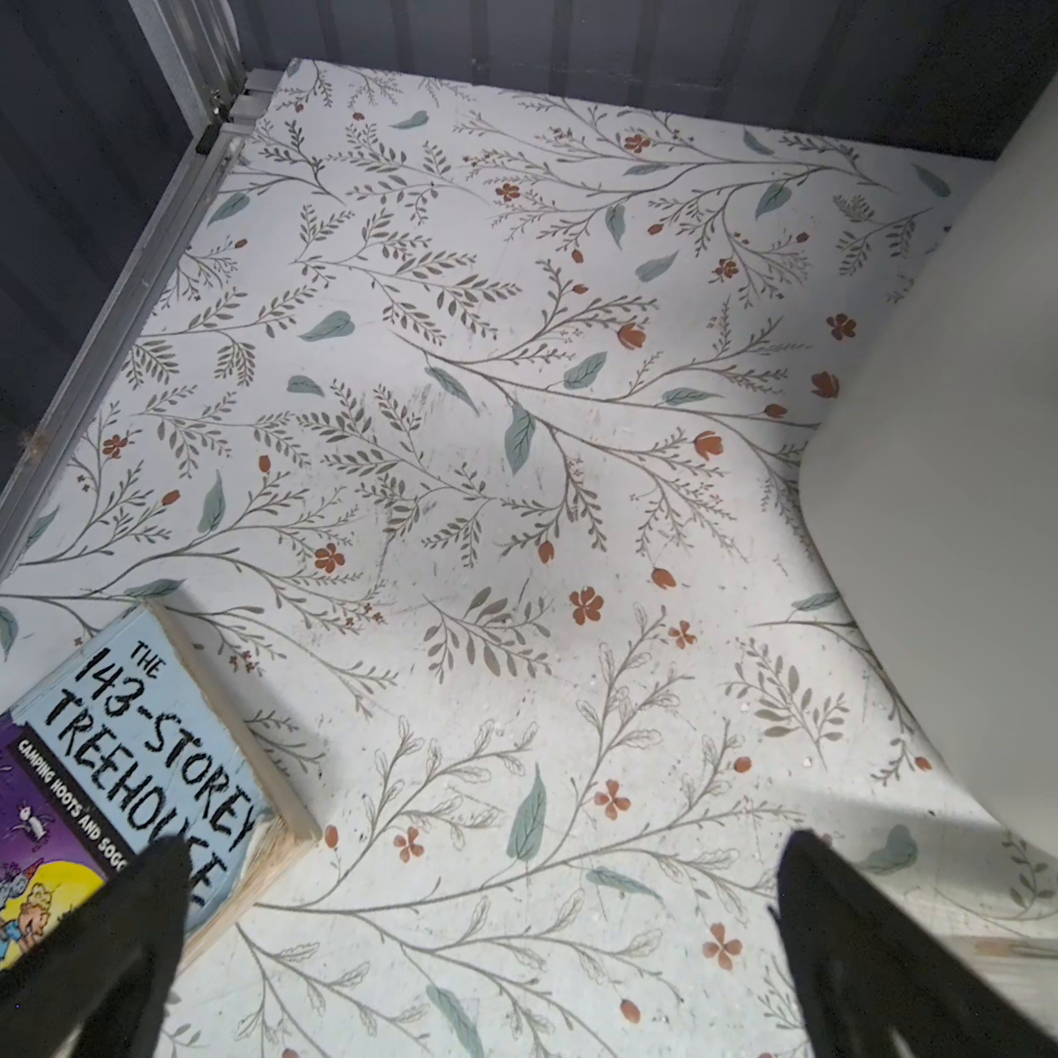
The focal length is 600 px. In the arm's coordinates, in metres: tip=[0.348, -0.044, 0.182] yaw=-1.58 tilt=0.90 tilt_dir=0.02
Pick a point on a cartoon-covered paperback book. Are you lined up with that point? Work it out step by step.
Cartoon-covered paperback book: pixel (123, 758)
Where the gripper would land, going straight down: (491, 840)
Error right in the picture ≈ -0.149 m
Error up in the picture ≈ 0.031 m
Picture right, in the arm's axes = (cos(yaw), sin(yaw)) = (cos(-1.58), sin(-1.58)) = (-0.009, -1.000)
Picture up, in the arm's axes = (-sin(yaw), cos(yaw)) = (1.000, -0.009)
Move = error right * picture right + error up * picture up = -0.149 * (-0.009, -1.000) + 0.031 * (1.000, -0.009) = (0.032, 0.149) m
Target = tip + move = (0.348, -0.044) + (0.032, 0.149) = (0.380, 0.105) m
Distance to move = sqrt(0.032^2 + 0.149^2) = 0.152 m
Lined up (within 0.02 m)? 0.152 >= 0.02, so no
